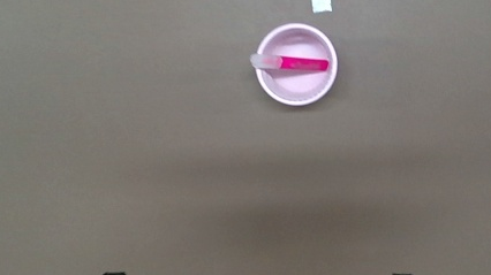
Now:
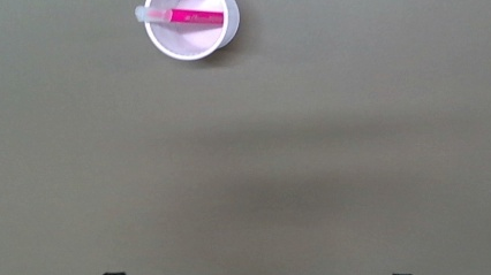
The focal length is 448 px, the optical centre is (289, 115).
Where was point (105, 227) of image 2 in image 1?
[187, 266]
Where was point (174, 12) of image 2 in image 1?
[284, 59]
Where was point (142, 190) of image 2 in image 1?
[227, 229]
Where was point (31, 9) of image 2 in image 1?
[132, 53]
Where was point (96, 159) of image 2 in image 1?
[183, 198]
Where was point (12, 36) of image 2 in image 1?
[111, 78]
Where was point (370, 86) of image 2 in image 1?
[454, 132]
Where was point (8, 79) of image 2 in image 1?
[104, 119]
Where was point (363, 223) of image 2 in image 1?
[444, 266]
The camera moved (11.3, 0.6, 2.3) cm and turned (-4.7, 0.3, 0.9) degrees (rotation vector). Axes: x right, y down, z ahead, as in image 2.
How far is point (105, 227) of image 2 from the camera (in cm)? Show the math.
In image 1: (187, 266)
Lens distortion: small
Without the rotation = (187, 266) rotated by (4.7, -0.3, -0.9) degrees = (189, 228)
Disparity in x = 189 - 105 = 84 px
Pixels from centre = 189 - 289 = -100 px
Depth = (focal length * move right - pixels from centre * move ahead) / disparity = (448 * 11.3 - (-100) * 2.3) / 84 = (5062.4 - (-230)) / 84 = 5292.4 / 84 = 63.0 cm
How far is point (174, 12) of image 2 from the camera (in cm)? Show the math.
In image 1: (284, 59)
Lens distortion: small
Without the rotation = (284, 59) rotated by (4.7, -0.3, -0.9) degrees = (280, 21)
Disparity in x = 280 - 174 = 106 px
Pixels from centre = 280 - 289 = -9 px
Depth = (focal length * move right - pixels from centre * move ahead) / disparity = (448 * 11.3 - (-9) * 2.3) / 106 = (5062.4 - (-20.7)) / 106 = 5083.1 / 106 = 48.0 cm
